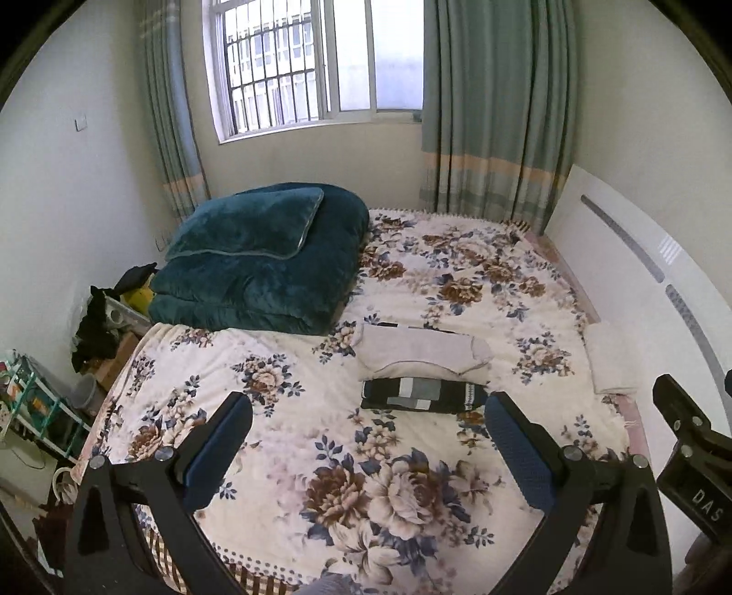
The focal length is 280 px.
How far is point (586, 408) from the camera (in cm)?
59.1
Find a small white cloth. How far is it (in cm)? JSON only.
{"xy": [387, 352], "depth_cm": 64.0}
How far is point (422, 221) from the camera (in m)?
1.31
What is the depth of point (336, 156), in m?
1.47
